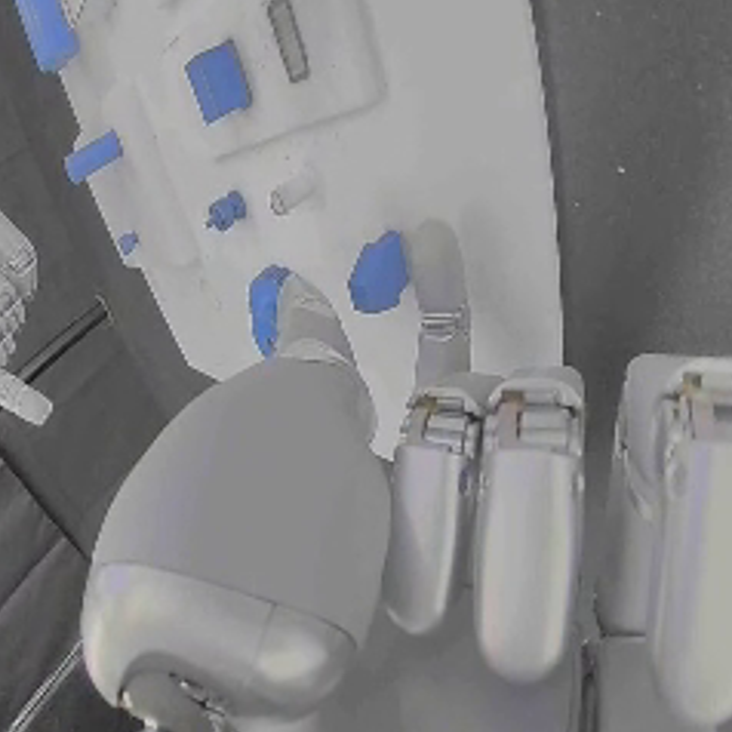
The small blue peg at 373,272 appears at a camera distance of 14.0 centimeters.
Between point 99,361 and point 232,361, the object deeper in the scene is point 99,361.
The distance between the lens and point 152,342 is 50.8 centimeters.
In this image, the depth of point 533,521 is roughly 6.5 centimeters.
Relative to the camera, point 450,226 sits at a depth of 13.2 centimeters.
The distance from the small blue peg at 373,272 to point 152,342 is 46.4 centimeters.
